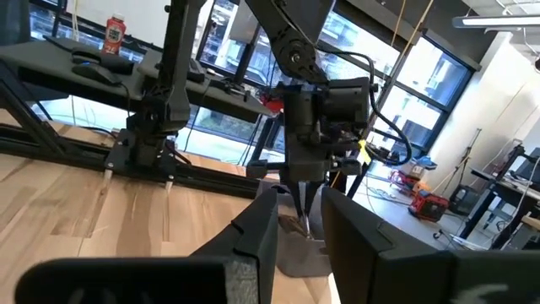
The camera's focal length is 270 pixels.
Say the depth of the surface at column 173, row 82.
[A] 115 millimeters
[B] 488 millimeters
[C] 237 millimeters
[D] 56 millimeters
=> [B] 488 millimeters
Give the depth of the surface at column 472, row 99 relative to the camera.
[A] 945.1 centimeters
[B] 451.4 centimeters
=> [B] 451.4 centimeters
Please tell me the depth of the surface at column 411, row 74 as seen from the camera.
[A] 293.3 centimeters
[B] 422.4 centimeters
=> [B] 422.4 centimeters
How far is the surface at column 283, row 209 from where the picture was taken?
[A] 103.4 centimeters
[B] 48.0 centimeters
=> [B] 48.0 centimeters
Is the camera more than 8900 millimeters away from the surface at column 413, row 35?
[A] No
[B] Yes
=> [A] No
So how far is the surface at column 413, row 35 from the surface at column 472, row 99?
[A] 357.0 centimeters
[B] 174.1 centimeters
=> [B] 174.1 centimeters
